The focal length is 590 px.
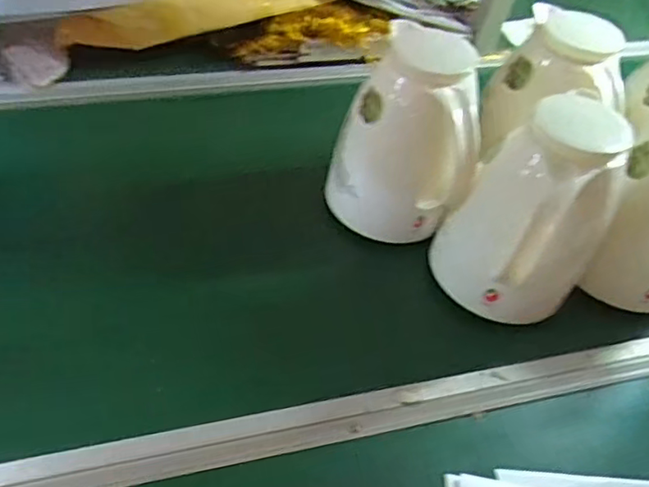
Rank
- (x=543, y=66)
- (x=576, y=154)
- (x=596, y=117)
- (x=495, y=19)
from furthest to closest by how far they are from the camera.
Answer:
(x=495, y=19), (x=543, y=66), (x=596, y=117), (x=576, y=154)

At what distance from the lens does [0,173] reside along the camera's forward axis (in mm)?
711

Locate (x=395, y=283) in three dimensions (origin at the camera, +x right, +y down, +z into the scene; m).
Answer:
(0.090, 0.052, 0.777)

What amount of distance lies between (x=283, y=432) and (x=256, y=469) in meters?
0.052

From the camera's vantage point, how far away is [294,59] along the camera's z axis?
88.7 centimetres

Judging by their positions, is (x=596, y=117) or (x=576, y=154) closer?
(x=576, y=154)

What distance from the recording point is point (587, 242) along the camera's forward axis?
60.0cm

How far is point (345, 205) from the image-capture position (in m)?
0.692

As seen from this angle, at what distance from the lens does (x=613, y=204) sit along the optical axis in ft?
1.925

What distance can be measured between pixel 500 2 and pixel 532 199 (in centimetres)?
50.3

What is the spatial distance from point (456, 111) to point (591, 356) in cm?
29.7

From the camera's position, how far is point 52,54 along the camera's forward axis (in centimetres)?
80.8

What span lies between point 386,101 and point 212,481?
39.5 cm

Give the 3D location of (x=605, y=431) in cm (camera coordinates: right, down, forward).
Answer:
(28.0, 18.9, 62.7)

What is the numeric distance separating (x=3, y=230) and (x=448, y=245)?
1.790 feet

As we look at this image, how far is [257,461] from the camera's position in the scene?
0.502 metres

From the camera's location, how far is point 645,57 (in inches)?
28.88

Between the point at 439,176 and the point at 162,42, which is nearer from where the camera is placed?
the point at 439,176

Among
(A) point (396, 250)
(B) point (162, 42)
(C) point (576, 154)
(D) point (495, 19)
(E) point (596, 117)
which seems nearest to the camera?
(C) point (576, 154)

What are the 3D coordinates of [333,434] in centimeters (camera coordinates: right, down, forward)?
(0.8, 17.5, 54.3)

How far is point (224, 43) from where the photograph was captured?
2.966 ft

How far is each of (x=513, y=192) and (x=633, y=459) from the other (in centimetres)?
29.6

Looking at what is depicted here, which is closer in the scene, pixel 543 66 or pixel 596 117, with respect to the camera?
pixel 596 117
